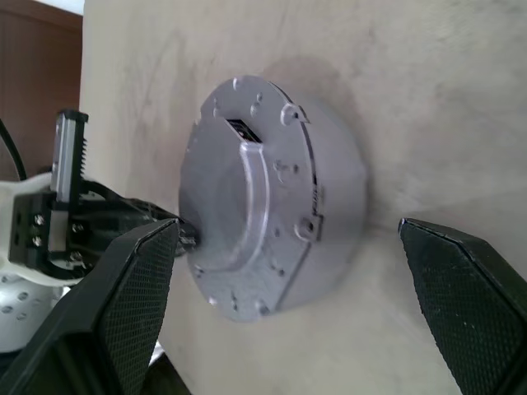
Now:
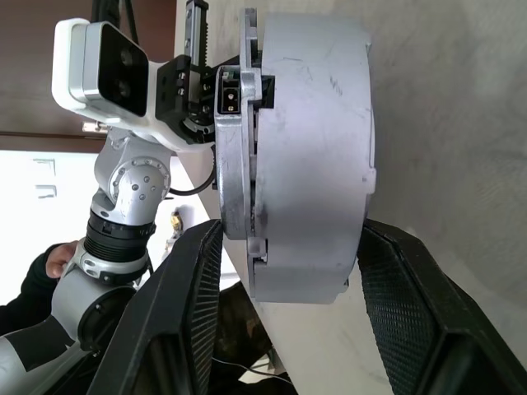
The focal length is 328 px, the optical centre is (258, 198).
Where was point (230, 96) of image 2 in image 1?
moved
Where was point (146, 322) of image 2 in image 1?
on the gripper
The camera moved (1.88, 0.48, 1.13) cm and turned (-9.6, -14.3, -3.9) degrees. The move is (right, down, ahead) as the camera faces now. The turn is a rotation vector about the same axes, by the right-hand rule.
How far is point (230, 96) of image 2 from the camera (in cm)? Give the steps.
In image 1: it moved, so can't triangulate
Depth by eye ≈ 9.1 cm
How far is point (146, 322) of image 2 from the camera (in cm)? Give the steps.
In image 1: it moves with the camera, so can't triangulate
Depth by eye ≈ 6.1 cm
